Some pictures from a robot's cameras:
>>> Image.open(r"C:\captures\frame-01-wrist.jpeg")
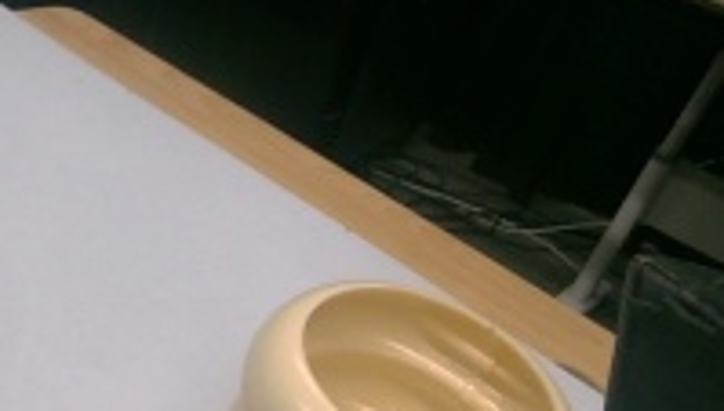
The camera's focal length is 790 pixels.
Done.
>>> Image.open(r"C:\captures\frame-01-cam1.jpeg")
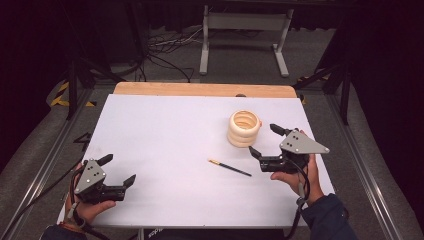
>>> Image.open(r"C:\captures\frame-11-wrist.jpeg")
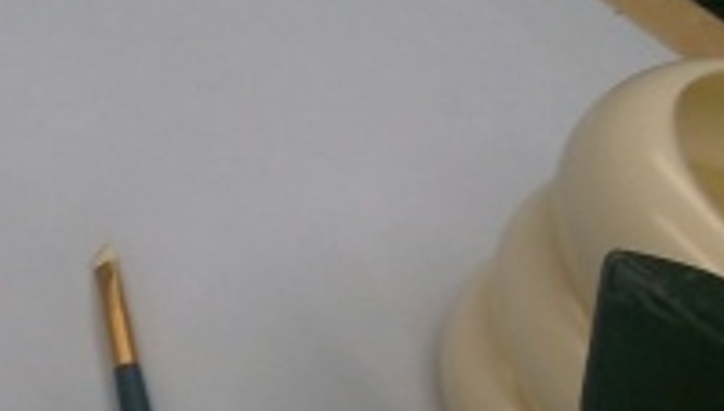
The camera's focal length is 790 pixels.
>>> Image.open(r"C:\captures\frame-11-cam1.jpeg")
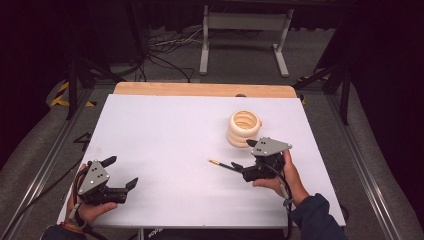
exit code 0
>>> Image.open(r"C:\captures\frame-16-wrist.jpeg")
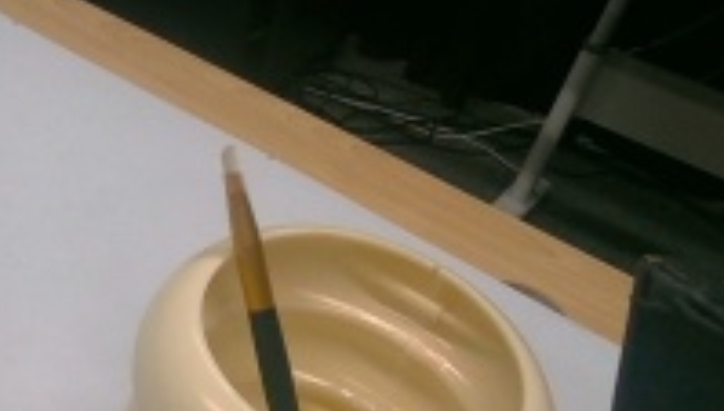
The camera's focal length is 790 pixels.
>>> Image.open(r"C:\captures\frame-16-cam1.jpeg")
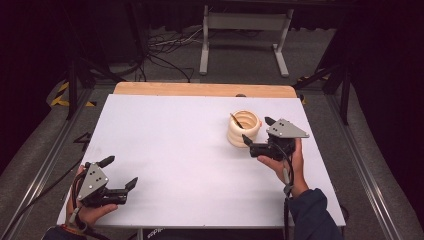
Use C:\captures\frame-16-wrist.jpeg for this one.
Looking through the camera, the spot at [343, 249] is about 22.7cm away.
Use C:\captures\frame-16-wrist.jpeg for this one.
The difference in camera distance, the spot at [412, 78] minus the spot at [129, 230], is 185.6cm.
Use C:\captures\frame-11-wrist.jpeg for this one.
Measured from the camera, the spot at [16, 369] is 19.4cm away.
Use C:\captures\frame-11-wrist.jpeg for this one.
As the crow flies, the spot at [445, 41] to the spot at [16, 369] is 23.5cm.
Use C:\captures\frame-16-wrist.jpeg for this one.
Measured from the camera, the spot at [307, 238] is 22.1cm away.
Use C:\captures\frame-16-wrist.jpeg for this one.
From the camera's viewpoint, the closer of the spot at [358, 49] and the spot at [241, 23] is the spot at [241, 23].
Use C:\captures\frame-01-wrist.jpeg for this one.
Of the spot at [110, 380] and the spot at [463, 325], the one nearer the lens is the spot at [463, 325].
